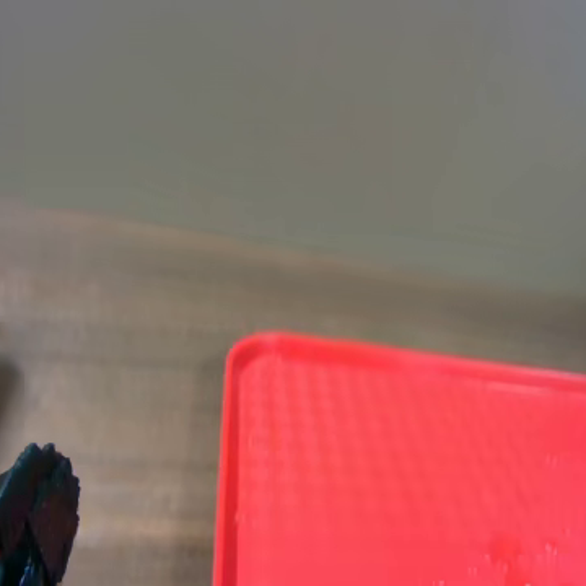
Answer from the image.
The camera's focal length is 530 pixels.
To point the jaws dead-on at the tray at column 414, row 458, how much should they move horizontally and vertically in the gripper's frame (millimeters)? You'd move 52 mm right and 186 mm down.
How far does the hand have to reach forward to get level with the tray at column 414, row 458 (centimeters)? Still 20.4 cm.
